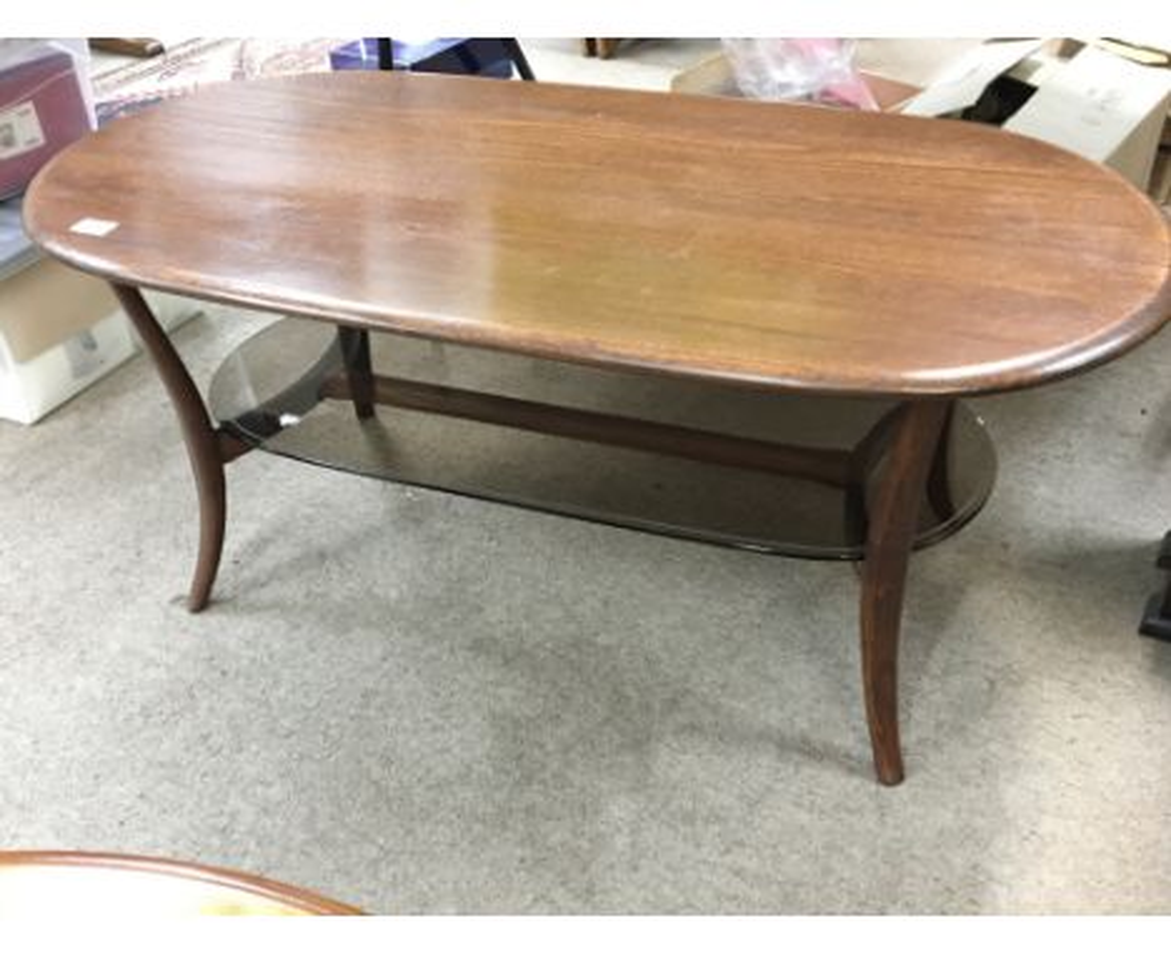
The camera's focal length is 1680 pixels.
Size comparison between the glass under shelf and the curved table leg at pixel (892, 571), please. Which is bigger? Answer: The glass under shelf
